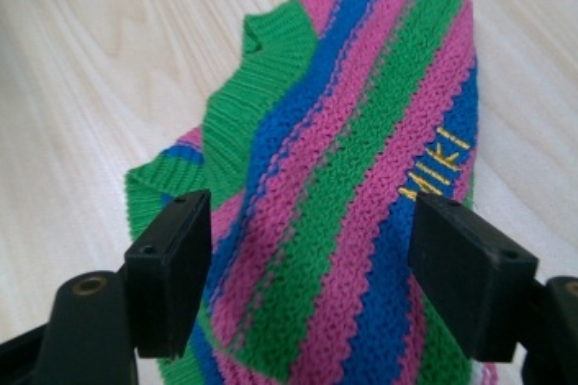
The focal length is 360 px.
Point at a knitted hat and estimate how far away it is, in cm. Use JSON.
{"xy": [336, 131], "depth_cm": 11.8}
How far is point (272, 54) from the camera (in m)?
0.152
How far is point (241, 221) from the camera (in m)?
0.102
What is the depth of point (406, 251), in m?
0.101
